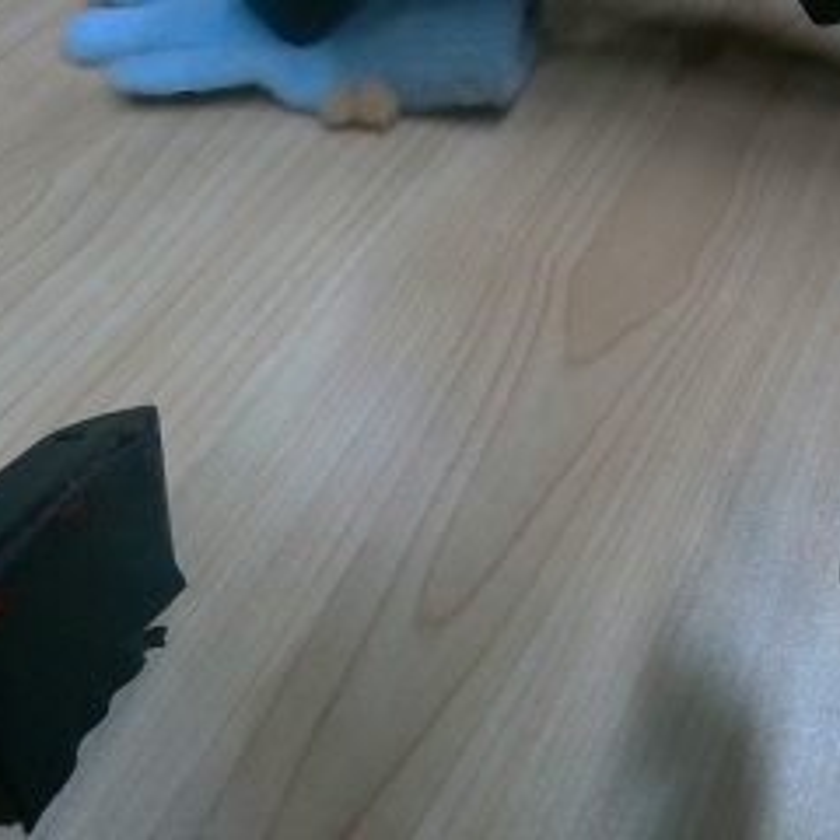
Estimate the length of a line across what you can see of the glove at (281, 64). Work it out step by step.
Actual size ≈ 12.1 cm
Opposite edges: (82, 64), (533, 64)
Size in the image = 533 - 82 = 451 px
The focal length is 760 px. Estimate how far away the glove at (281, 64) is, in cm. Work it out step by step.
Depth = focal length * actual size / size in the image = 760 * 12.1 / 451 = 20.4 cm
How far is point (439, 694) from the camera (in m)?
0.113
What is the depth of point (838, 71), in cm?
20.1
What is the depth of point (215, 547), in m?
0.127
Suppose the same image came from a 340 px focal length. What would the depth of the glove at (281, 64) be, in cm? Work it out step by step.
Depth = focal length * actual size / size in the image = 340 * 12.1 / 451 = 9.1 cm
